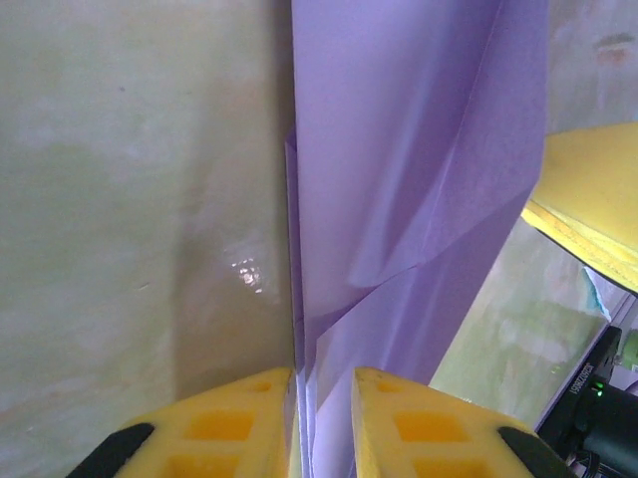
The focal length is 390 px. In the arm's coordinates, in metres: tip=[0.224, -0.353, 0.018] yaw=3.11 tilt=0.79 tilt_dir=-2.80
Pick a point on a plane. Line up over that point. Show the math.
Plane: at (399, 149)
Spot straight below the gripper: (309, 352)
Gap right in the picture ≈ 0.029 m
Gap up in the picture ≈ 0.050 m
Picture right, in the arm's axes = (cos(yaw), sin(yaw)) = (cos(3.11), sin(3.11)) = (-1.000, 0.032)
Picture up, in the arm's axes = (-sin(yaw), cos(yaw)) = (-0.032, -1.000)
Move = gap right * picture right + gap up * picture up = 0.029 * (-1.000, 0.032) + 0.050 * (-0.032, -1.000) = (-0.031, -0.049) m
New position = tip + move = (0.224, -0.353) + (-0.031, -0.049) = (0.193, -0.402) m
Distance to move = sqrt((-0.031)^2 + (-0.049)^2) = 0.058 m
Lined up before moving (within 0.02 m)? 0.058 >= 0.02, so no
